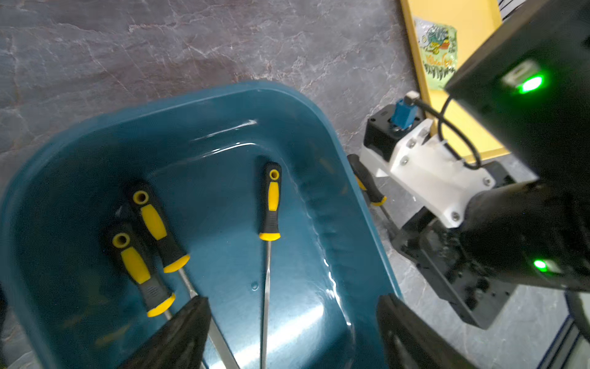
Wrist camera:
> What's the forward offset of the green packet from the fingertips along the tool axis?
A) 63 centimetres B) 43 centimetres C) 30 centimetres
C
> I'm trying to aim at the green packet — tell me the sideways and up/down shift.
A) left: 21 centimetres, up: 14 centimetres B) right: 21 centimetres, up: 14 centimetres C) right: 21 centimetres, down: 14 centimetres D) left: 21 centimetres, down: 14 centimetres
B
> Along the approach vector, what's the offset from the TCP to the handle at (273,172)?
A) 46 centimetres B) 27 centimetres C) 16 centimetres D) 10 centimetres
D
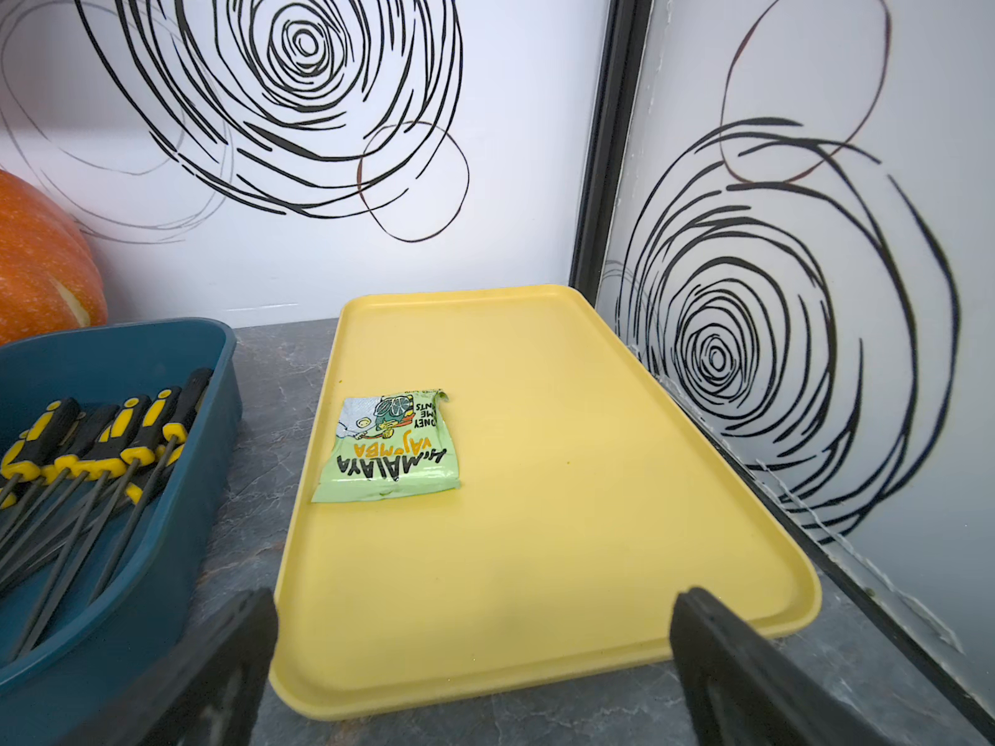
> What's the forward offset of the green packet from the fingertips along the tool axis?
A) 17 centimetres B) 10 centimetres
A
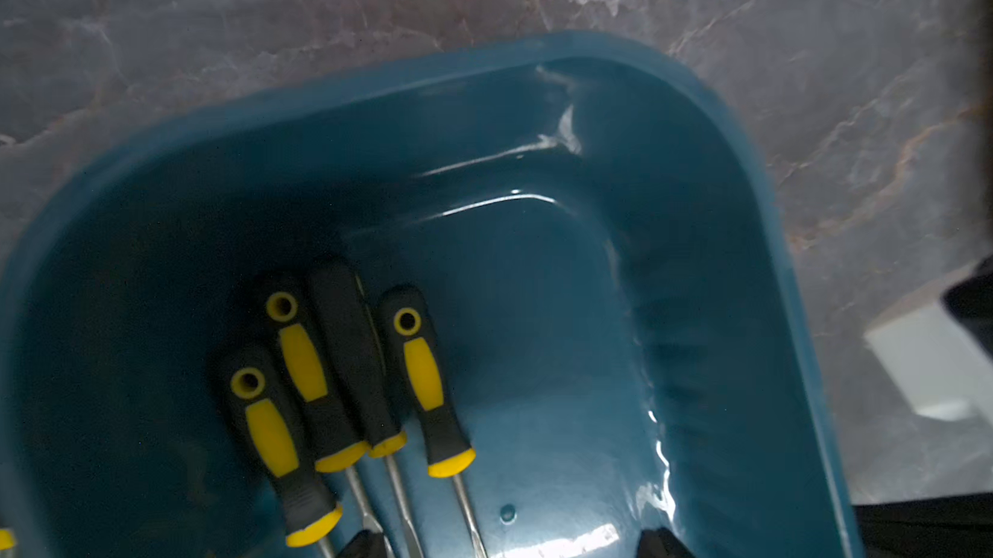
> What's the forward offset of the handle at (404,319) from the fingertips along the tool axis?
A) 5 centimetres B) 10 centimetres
A
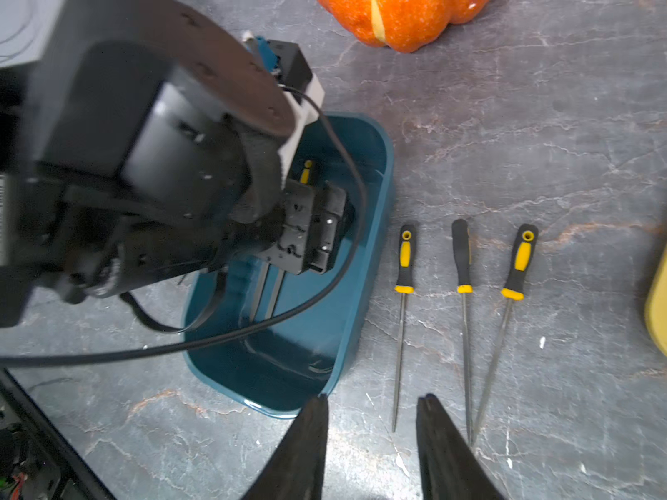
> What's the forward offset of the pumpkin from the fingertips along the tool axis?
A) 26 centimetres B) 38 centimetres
A
